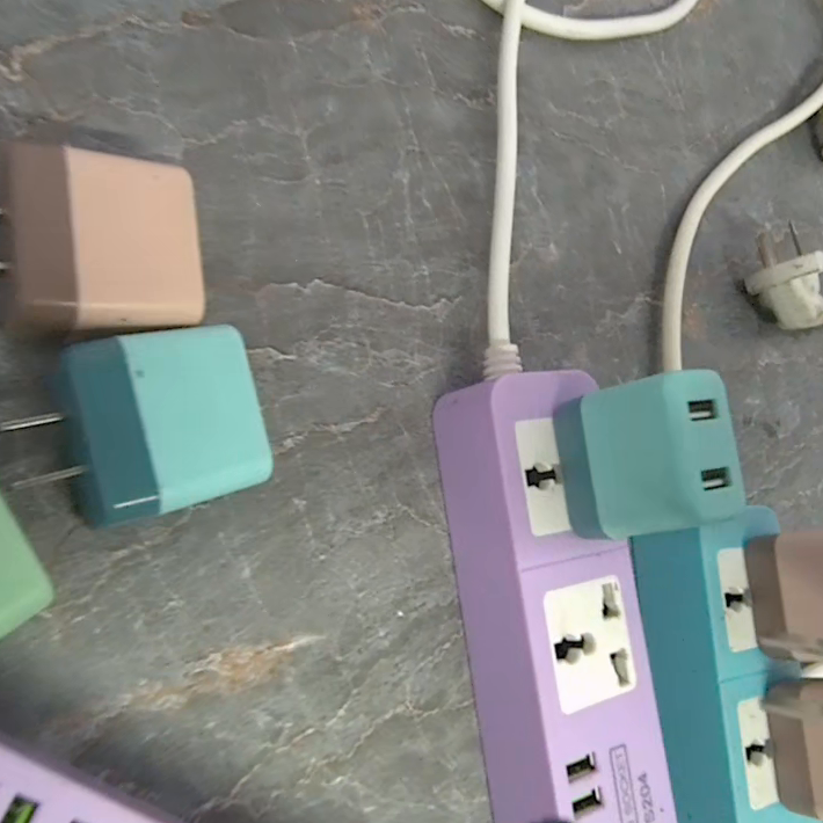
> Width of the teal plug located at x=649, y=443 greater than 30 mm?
yes
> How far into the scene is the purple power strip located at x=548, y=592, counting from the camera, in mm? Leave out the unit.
238
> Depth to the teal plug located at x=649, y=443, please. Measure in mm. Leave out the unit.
218
